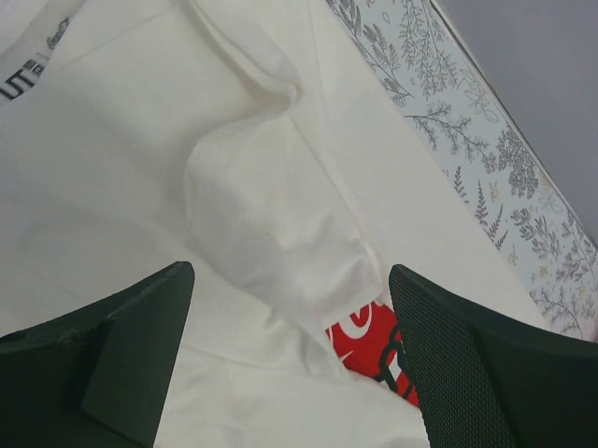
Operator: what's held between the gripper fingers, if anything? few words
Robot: nothing, fingers are apart
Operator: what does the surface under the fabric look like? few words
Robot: light with grey plant print
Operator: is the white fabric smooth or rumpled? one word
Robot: rumpled
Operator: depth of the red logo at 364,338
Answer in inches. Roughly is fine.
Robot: 11
